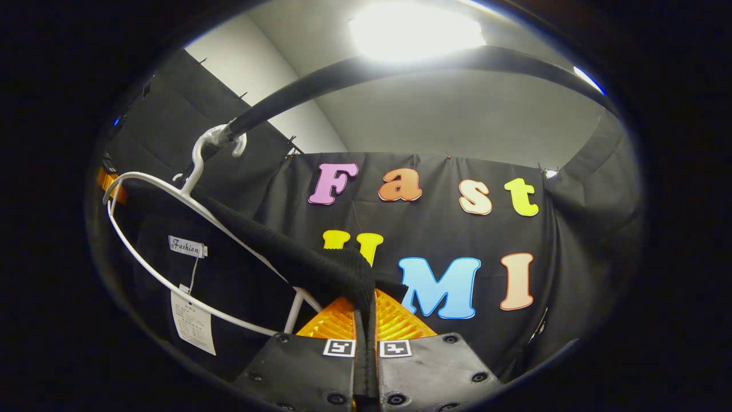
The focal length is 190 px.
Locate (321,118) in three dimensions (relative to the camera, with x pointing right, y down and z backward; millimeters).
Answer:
(-666, -1501, -2272)

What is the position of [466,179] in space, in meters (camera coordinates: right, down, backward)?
(0.490, -0.174, -0.802)

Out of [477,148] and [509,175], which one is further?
[477,148]

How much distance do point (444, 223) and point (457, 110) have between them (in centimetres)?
179.3

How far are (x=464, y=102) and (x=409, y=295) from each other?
7.103ft

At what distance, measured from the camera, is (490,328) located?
1.439 ft

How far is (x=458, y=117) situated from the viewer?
5.675 ft

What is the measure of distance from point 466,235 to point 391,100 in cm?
193.7

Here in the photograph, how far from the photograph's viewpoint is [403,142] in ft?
7.912

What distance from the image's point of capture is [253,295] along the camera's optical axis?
141 mm

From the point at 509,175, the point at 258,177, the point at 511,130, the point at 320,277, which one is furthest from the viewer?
the point at 511,130

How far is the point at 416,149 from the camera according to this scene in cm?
244.9

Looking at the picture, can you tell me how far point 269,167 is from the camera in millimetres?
1056

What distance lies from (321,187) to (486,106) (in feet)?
6.682

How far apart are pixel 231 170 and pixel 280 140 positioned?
47.1 centimetres

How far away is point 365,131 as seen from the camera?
2.398 m

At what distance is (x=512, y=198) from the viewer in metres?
0.673

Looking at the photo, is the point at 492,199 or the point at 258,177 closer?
the point at 492,199

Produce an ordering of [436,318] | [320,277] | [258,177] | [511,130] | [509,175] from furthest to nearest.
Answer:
[511,130]
[258,177]
[509,175]
[436,318]
[320,277]

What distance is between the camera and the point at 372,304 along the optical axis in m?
0.105

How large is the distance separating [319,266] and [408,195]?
0.812m

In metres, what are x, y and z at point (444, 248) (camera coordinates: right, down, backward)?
(0.313, 0.173, -0.687)

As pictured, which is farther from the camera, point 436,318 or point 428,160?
point 428,160
